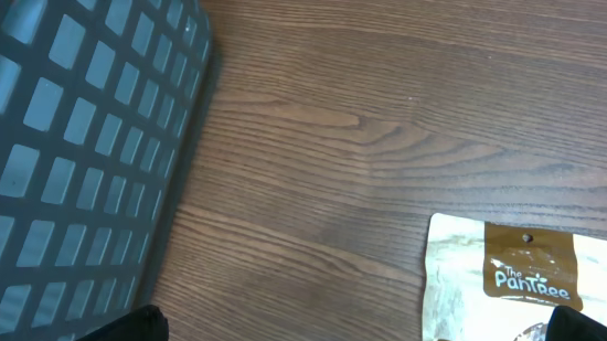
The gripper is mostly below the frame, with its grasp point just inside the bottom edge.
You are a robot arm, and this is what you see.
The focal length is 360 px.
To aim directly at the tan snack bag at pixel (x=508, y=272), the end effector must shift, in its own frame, down.
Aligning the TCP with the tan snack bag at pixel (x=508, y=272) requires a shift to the right.
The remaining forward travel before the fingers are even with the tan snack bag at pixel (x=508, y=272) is 158 mm.
